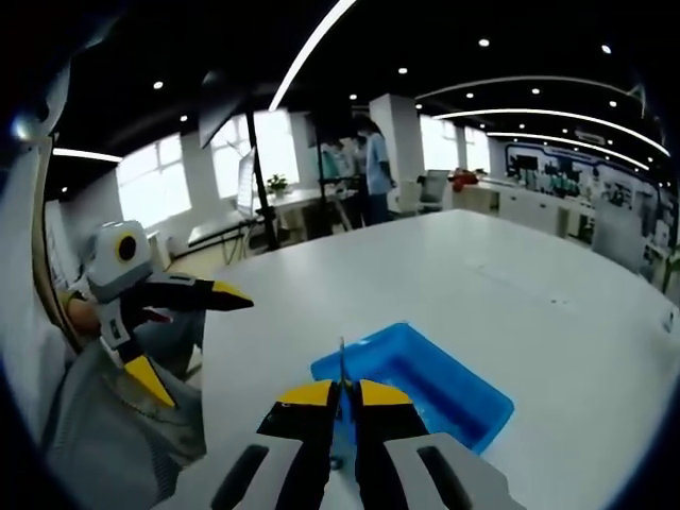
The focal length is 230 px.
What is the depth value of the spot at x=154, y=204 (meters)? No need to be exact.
Approx. 3.02 m
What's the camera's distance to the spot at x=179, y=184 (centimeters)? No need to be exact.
Approx. 314 cm
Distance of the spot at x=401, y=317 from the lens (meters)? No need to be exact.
Approx. 0.35 m
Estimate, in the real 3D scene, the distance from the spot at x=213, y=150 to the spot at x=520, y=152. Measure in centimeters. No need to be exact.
Approx. 756 cm
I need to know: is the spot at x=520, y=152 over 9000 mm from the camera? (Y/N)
N
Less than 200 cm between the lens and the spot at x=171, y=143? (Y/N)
N
